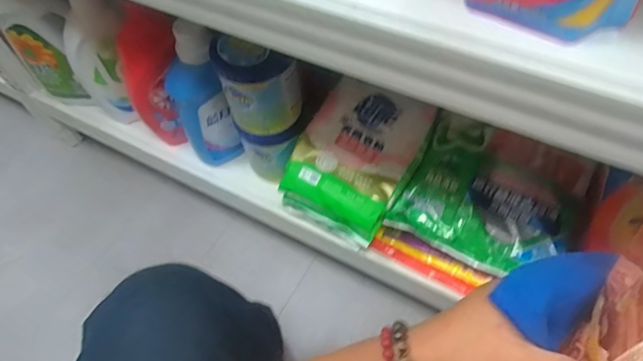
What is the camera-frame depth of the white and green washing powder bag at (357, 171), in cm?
72.3
